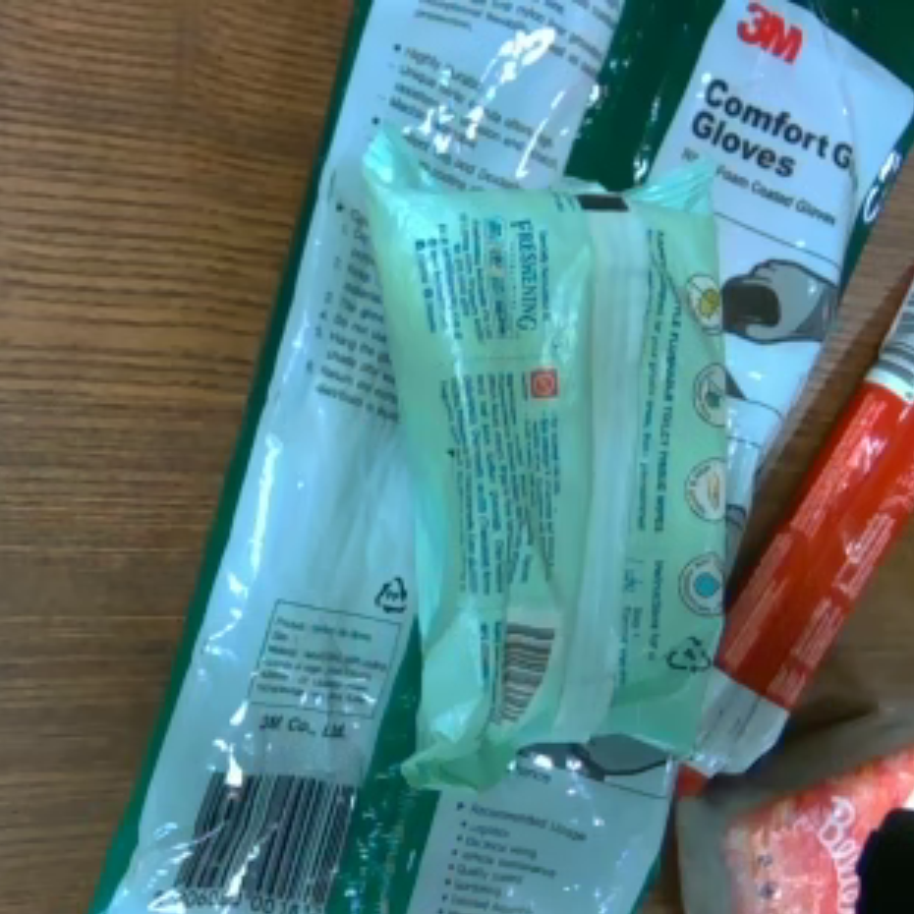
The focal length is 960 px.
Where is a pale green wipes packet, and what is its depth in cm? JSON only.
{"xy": [552, 290], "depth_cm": 17.9}
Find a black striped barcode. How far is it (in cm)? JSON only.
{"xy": [272, 821], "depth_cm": 20.7}
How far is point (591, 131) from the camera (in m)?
0.205
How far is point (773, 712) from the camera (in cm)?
24.1
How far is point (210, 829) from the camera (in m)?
0.201
